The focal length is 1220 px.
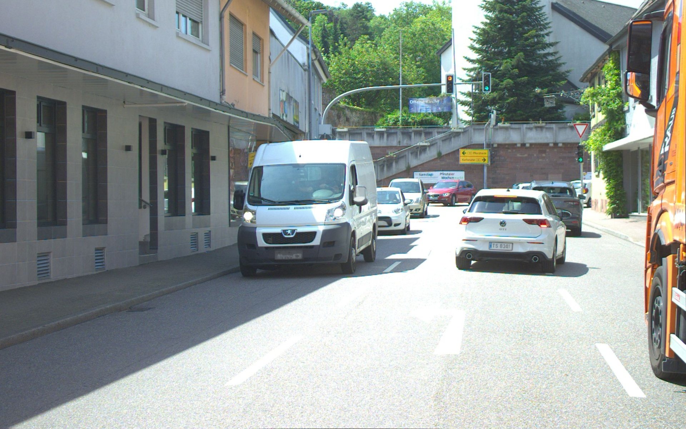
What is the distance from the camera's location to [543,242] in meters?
20.7

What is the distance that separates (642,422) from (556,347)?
372cm

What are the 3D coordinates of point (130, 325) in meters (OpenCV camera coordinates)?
(-2.47, 1.35, 14.41)

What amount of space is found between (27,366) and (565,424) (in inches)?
220

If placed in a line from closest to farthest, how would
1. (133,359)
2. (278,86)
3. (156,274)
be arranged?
(133,359), (156,274), (278,86)

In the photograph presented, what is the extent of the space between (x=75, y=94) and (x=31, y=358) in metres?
8.57

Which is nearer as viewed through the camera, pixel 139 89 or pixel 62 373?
pixel 62 373

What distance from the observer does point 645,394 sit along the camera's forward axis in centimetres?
914

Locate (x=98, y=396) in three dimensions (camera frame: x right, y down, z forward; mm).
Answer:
(-1848, 1411, 9336)

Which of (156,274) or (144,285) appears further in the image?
(156,274)

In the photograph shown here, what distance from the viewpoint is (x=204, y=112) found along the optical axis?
974 inches

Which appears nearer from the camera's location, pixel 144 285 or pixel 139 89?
pixel 144 285

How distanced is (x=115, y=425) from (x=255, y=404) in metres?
1.09

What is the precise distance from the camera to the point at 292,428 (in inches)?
311

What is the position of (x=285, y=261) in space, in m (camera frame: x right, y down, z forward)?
(-0.97, 0.90, 21.53)

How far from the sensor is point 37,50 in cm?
1520

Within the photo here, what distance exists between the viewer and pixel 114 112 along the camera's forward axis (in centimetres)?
2155

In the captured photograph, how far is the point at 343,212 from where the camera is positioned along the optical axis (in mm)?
21567

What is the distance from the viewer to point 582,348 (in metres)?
11.7

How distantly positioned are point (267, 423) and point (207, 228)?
19.0 meters

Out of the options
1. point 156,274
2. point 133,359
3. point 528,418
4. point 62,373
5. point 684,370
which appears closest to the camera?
point 528,418

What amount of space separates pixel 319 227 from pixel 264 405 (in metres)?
12.7

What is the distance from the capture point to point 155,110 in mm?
23434
